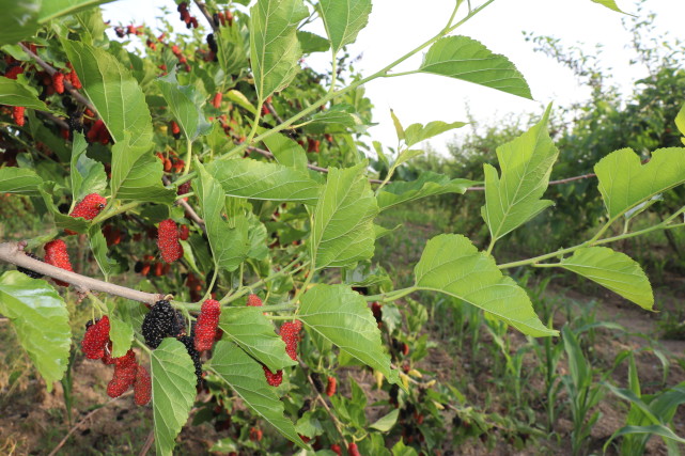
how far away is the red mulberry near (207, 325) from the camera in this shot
About 0.296 m.
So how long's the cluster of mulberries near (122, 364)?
About 0.053 m.
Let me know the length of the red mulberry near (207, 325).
About 0.026 m.
